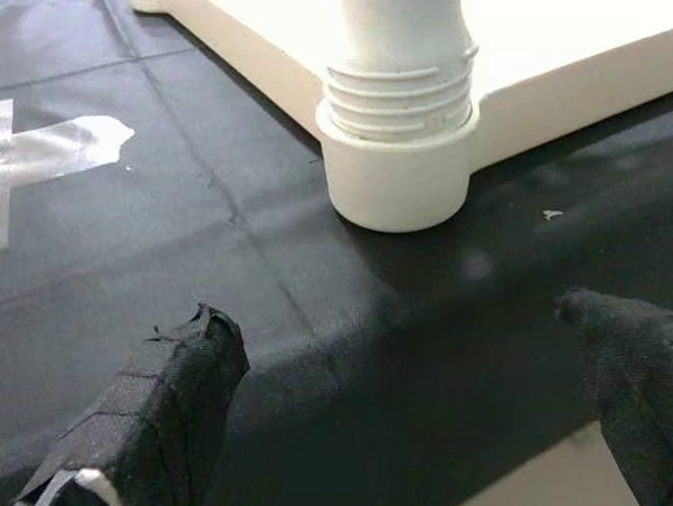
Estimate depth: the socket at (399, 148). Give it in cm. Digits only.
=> 16.0
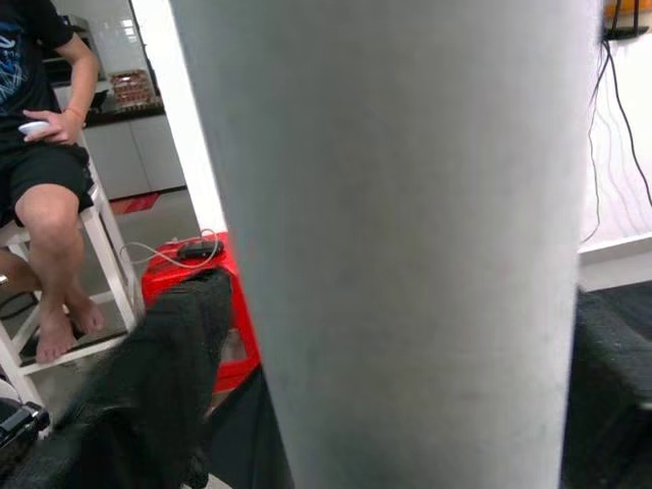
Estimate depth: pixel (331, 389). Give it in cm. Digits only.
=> 5.9
